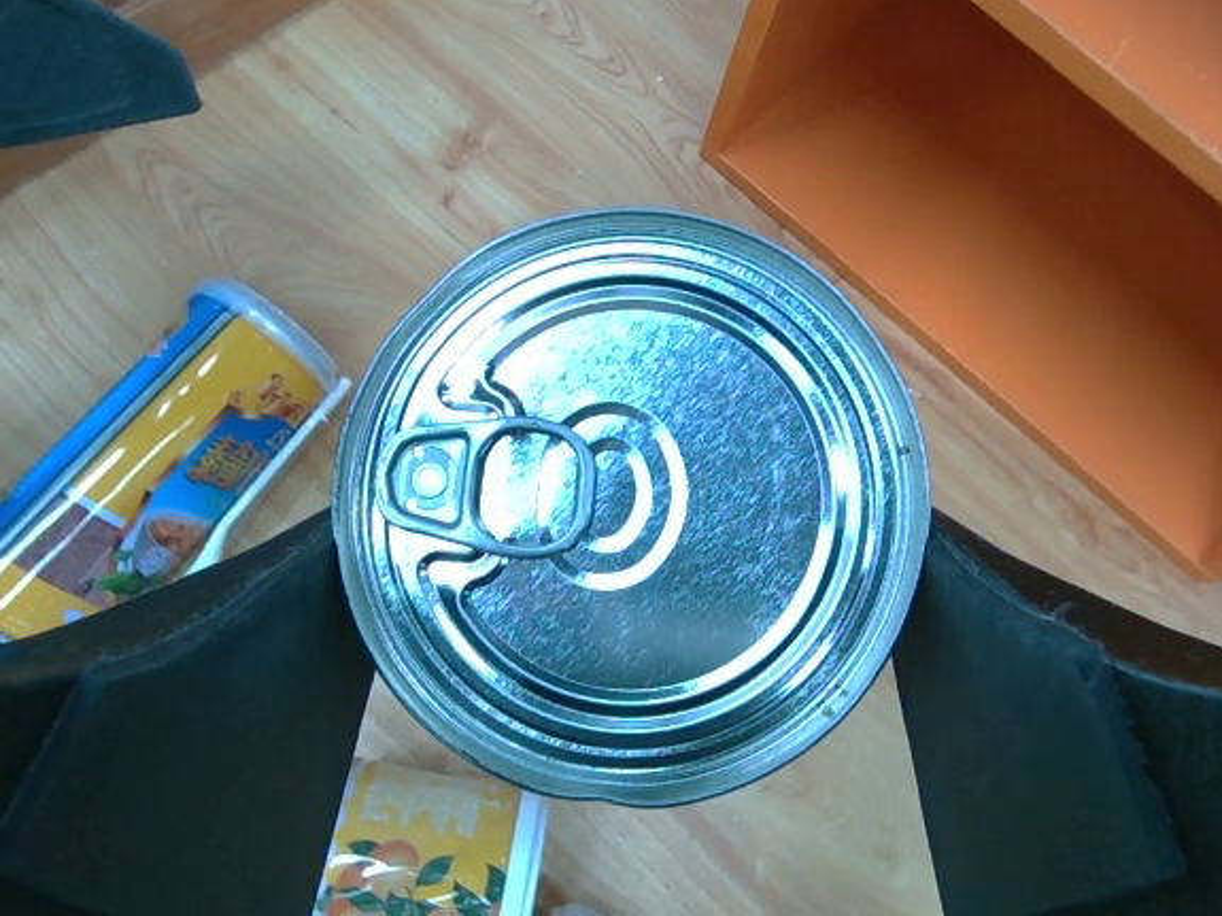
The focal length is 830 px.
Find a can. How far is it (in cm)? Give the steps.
Pixel: (634, 489)
Endpoints: (334, 507), (927, 507)
Span in pixels = 927 - 334 = 593 px
Physical span ≈ 8.3 cm
Distance from the camera = focal length · physical span / span in pixels = 830 · 8.3 / 593 = 11.6 cm
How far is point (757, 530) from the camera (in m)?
0.114
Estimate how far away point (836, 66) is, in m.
0.472
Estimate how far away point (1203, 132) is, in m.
0.262
